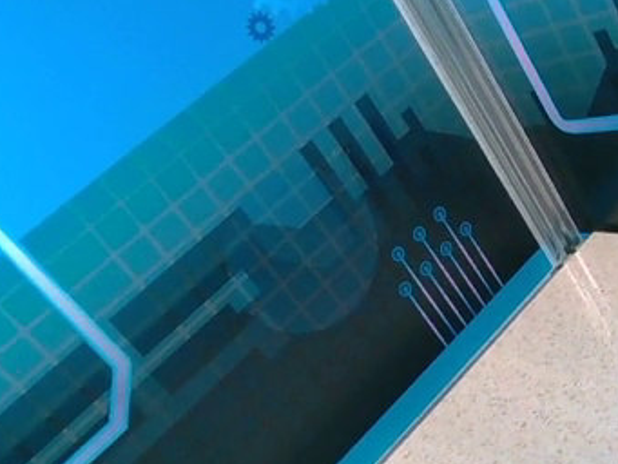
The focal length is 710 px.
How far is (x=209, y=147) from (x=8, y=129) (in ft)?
0.609

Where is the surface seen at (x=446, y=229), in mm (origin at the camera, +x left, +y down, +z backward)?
(-168, -3, -859)

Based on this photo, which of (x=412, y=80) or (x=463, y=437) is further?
(x=412, y=80)

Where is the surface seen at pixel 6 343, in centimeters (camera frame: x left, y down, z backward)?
(27.7, 10.3, -66.3)

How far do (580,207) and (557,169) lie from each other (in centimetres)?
5.9

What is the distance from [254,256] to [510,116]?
13.89 inches

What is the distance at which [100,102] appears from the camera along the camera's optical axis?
0.687m

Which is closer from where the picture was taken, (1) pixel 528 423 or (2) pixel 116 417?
(1) pixel 528 423

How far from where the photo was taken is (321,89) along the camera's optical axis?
780 millimetres

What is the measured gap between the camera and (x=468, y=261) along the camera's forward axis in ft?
2.877

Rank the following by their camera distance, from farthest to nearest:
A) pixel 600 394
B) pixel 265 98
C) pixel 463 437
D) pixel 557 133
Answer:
pixel 557 133, pixel 265 98, pixel 463 437, pixel 600 394

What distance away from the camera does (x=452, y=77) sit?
83.2cm

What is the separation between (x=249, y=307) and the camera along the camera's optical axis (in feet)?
2.492

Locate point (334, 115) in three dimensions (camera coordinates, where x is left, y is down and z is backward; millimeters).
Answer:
(-29, -128, -788)

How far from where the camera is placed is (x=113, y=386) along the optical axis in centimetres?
70.5

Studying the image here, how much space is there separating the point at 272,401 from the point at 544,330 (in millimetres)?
309

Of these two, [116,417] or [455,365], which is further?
[455,365]

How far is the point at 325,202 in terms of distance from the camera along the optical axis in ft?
2.592

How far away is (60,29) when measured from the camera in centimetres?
66.9

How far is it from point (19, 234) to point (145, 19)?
0.236m

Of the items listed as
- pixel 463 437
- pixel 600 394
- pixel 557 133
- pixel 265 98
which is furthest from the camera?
pixel 557 133

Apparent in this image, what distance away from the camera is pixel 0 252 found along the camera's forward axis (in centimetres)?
65.7

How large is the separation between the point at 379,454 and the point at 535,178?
0.388 metres
